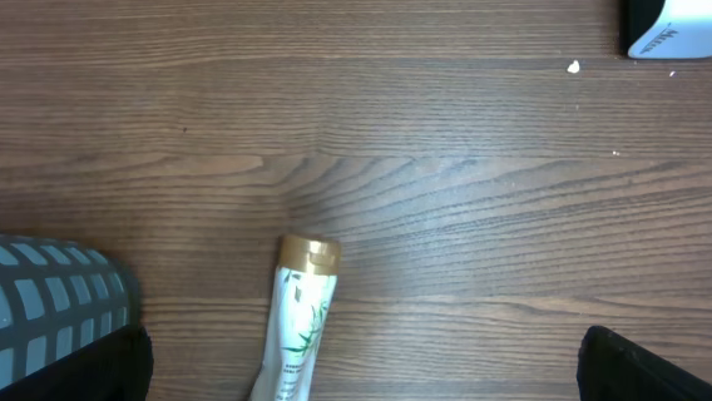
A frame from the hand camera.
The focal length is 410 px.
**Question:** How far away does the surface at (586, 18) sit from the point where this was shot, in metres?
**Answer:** Relative to the camera, the surface at (586, 18) sits at a depth of 0.365 metres.

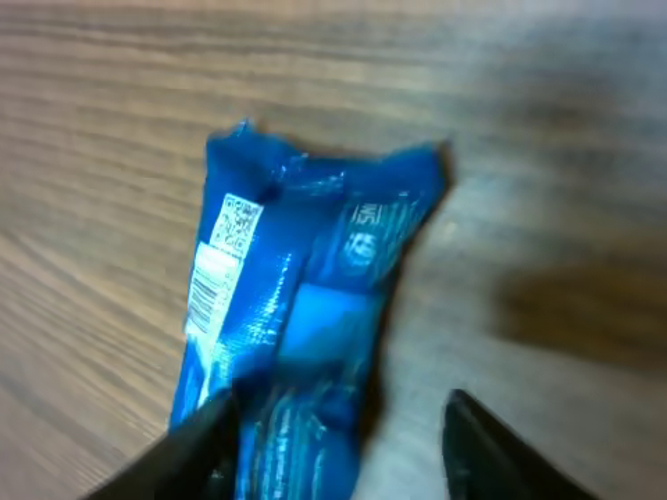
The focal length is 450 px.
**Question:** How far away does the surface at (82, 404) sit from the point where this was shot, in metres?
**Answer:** Relative to the camera, the surface at (82, 404) sits at a depth of 0.186 metres.

